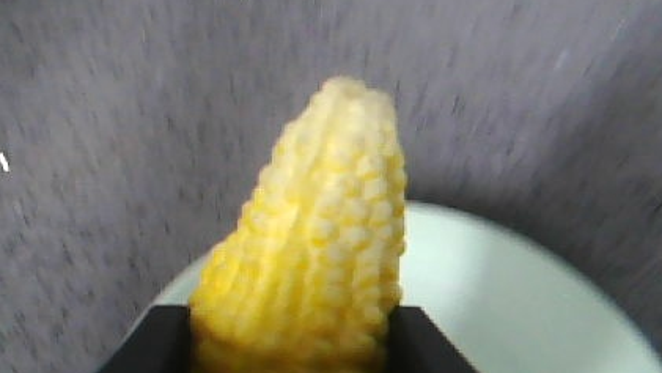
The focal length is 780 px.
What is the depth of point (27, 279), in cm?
29.6
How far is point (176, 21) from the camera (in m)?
0.33
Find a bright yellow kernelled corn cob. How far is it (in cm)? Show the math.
Location: (297, 291)
Opposite edges: (193, 323), (386, 328)
Size in the image = √((386 − 193)² + (328 − 323)²) = 193 px
True size ≈ 2.7 cm
Depth = focal length × true size / size in the image = 780 × 2.7 / 193 = 10.9 cm
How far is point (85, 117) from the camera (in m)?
0.32
